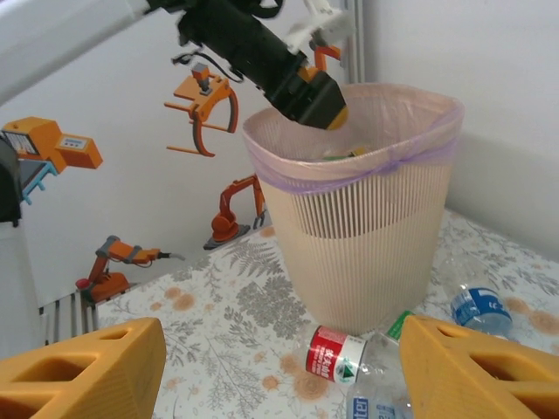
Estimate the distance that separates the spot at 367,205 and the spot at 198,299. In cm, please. Somewhere around 38.8 cm.
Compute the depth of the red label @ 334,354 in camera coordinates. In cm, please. Approximately 42.4 cm.
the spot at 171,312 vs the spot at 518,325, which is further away It's the spot at 171,312.
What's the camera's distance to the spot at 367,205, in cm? Depth: 38.7 cm.
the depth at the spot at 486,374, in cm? Depth: 6.2 cm.
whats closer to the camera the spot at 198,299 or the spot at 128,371 The spot at 128,371, by the look of it.
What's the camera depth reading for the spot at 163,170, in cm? I'd say 70.0 cm.
